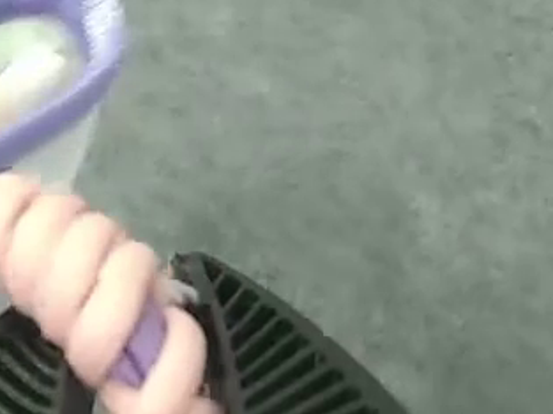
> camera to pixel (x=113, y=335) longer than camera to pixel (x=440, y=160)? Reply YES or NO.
NO.
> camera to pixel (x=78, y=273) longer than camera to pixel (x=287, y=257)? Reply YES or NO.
NO.
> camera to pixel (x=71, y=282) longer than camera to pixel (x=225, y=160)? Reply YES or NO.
NO.
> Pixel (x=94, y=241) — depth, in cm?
10.7 cm.
